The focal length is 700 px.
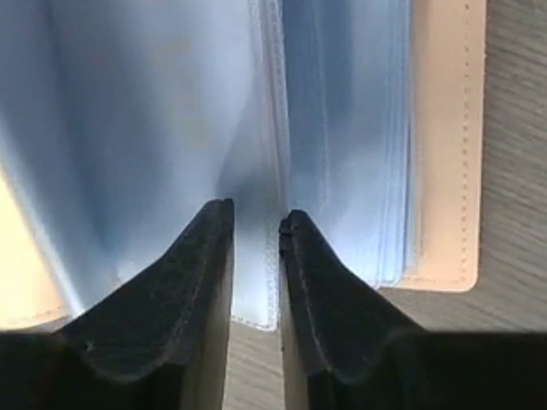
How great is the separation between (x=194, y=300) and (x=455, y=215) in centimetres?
8.9

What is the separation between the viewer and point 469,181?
16.0 centimetres

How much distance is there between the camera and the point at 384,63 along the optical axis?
14.3 cm

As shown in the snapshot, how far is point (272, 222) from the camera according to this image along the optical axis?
154 millimetres

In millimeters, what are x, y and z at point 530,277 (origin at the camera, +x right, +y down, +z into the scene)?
(62, 17, 171)

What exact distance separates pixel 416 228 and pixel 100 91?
0.080m

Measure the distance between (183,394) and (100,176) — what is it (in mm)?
103

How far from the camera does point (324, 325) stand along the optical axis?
0.084 meters

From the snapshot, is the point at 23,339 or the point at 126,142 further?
the point at 126,142

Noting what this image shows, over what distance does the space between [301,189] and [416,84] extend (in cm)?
3.4

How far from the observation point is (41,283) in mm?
183

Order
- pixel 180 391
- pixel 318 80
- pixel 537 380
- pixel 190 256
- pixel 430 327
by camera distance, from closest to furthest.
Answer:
pixel 537 380, pixel 180 391, pixel 190 256, pixel 318 80, pixel 430 327

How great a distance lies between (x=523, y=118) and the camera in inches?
5.91

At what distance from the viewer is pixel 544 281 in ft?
0.561

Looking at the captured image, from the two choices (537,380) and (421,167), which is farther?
(421,167)

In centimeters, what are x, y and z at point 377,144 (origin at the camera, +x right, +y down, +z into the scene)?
(2.3, -1.3, 15.3)

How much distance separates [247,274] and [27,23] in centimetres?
7.3

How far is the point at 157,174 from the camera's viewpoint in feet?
0.521

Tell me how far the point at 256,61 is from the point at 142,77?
26mm

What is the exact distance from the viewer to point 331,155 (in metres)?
0.154

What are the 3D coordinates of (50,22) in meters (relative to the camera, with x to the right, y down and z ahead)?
(-0.049, -0.040, 0.149)

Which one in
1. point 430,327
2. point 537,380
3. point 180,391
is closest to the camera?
point 537,380

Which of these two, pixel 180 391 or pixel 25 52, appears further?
pixel 25 52
